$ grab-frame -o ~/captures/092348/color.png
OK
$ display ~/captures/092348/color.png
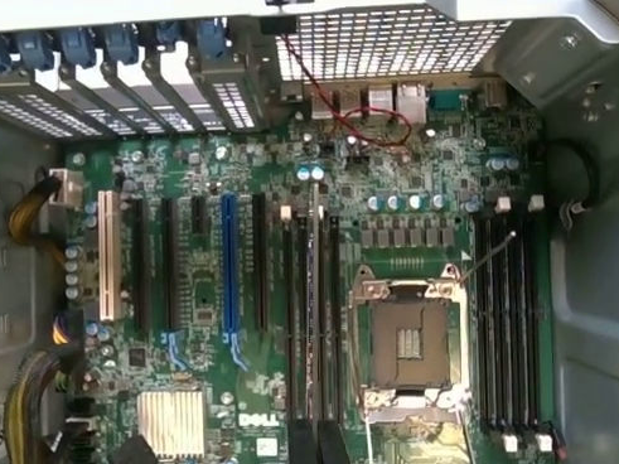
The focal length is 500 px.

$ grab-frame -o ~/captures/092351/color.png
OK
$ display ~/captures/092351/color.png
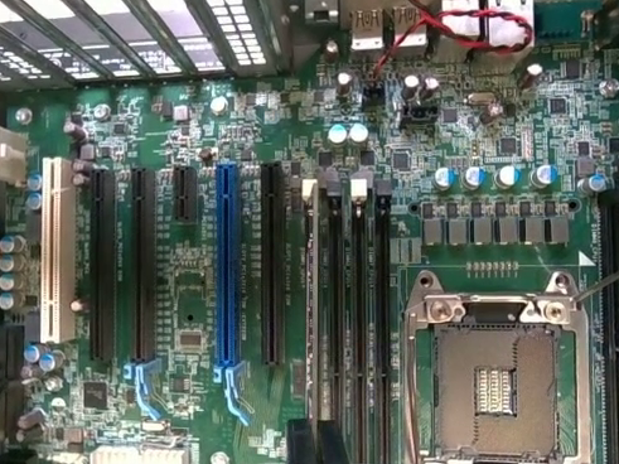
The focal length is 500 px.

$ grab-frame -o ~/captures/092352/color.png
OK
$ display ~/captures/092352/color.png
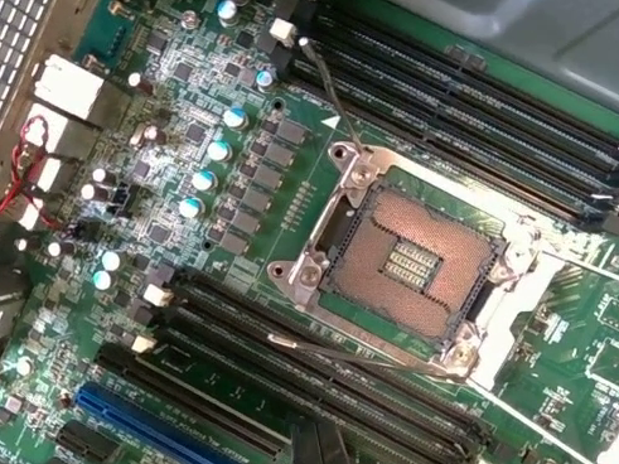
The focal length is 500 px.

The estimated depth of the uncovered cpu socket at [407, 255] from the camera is 20.7 cm.
